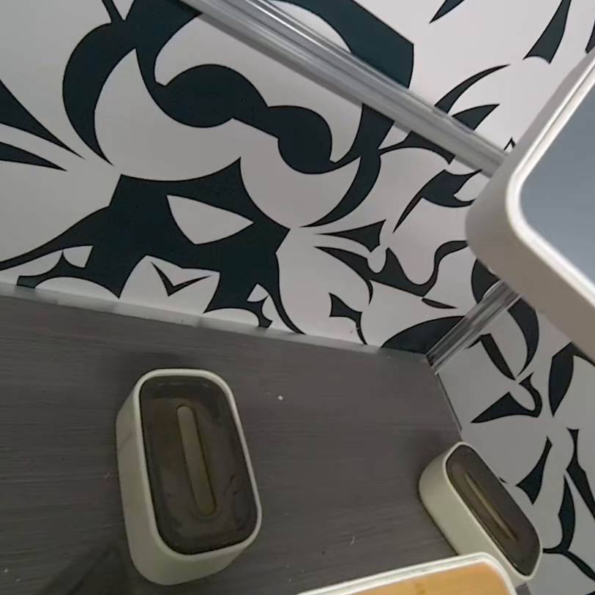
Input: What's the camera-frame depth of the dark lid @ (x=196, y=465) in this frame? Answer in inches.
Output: The depth is 20.3 in.
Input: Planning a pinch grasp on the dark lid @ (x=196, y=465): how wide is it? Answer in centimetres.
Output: Close to 10.5 cm.
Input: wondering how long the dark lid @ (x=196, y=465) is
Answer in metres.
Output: Roughly 0.185 m at its longest.
